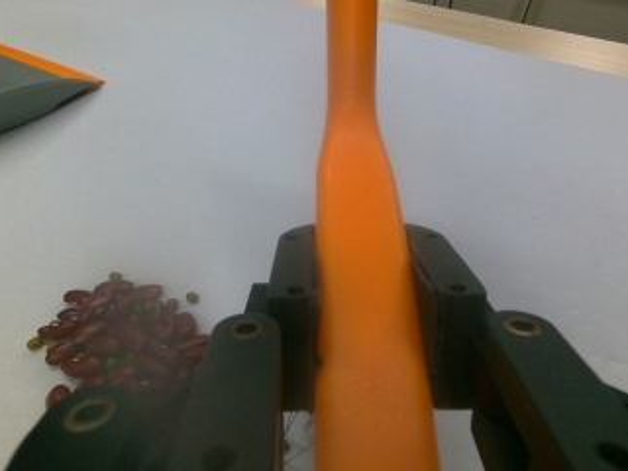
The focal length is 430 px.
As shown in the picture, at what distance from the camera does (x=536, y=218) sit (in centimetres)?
19.9

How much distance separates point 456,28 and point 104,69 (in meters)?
0.29

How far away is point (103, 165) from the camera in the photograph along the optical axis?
0.750 feet

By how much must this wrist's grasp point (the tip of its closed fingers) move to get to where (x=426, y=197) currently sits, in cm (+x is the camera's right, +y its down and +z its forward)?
(4.6, -2.7, 9.8)

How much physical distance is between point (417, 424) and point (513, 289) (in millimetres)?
125

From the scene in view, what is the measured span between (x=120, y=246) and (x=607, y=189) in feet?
0.78

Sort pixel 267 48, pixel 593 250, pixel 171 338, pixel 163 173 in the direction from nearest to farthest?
pixel 171 338 < pixel 593 250 < pixel 163 173 < pixel 267 48

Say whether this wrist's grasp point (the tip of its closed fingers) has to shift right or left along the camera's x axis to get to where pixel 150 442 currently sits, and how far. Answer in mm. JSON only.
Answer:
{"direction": "left", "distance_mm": 32}

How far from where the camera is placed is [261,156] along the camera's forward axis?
0.23 m

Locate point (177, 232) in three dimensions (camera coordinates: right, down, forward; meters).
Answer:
(-0.063, -0.001, 0.197)

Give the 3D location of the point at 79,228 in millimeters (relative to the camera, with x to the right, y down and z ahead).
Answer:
(-110, -3, 200)

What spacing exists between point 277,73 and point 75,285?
0.605 feet

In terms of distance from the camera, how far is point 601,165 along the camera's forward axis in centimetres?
22.3

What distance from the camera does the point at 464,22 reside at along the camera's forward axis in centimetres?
37.6

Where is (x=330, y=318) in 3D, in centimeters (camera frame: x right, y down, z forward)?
(0.3, 1.6, 8.3)

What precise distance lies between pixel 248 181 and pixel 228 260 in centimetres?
5.0

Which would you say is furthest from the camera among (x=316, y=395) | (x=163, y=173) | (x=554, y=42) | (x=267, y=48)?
(x=554, y=42)

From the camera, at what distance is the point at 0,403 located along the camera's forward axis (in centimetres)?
14.7

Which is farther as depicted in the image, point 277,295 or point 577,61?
point 577,61

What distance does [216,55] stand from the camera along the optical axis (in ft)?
0.99

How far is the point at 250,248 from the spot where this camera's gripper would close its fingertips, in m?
0.09

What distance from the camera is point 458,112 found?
255mm

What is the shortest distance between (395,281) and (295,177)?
142mm

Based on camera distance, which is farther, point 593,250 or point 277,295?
point 593,250

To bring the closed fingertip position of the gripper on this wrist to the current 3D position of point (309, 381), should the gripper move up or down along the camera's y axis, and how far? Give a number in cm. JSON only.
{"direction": "down", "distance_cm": 1.8}

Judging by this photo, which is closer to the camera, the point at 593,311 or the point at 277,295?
the point at 277,295

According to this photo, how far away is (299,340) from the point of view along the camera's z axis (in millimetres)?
77
